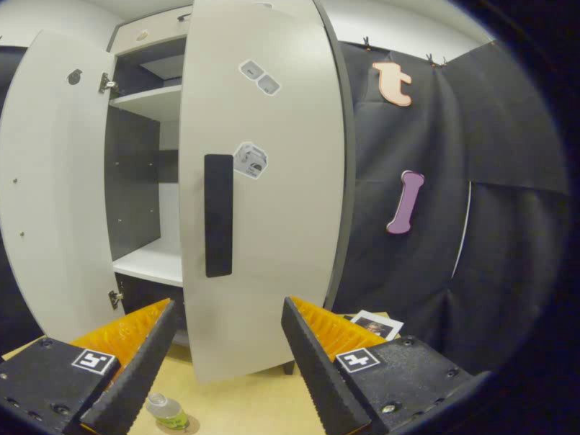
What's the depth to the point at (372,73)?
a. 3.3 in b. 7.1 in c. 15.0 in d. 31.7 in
d
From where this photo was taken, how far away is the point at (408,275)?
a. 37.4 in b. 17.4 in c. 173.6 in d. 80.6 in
a
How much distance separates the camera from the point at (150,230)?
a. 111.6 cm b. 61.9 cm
b
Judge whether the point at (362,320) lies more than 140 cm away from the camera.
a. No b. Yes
a
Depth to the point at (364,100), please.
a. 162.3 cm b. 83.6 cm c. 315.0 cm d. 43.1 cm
b
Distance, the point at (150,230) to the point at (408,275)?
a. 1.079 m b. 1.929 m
a
